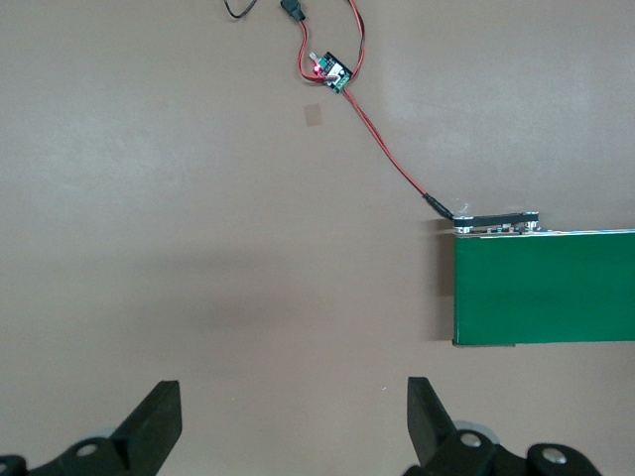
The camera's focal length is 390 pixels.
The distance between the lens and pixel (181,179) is 58.4 cm.
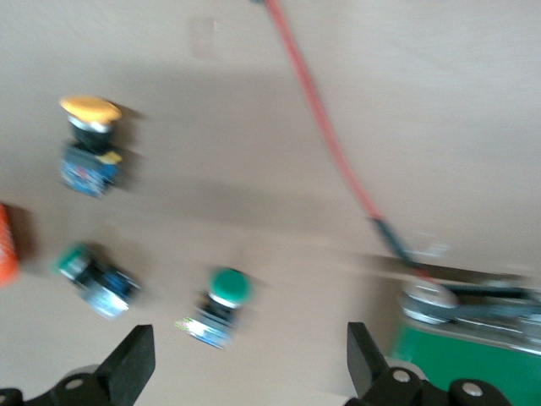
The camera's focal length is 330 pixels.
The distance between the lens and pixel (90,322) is 38.8 cm.
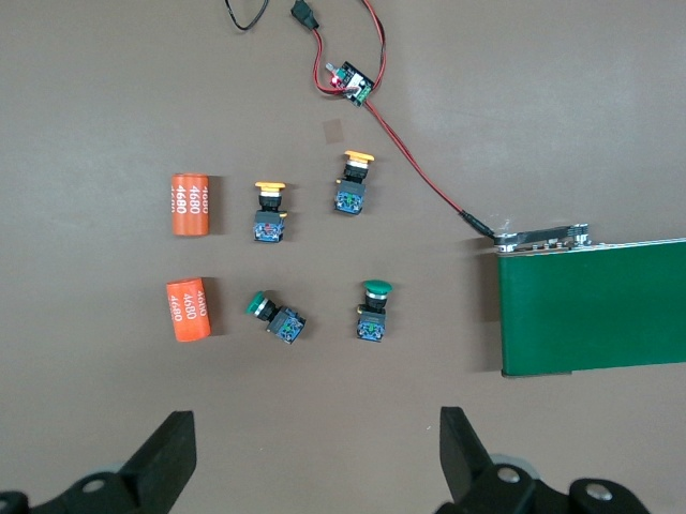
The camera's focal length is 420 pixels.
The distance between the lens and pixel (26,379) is 61.9 cm.
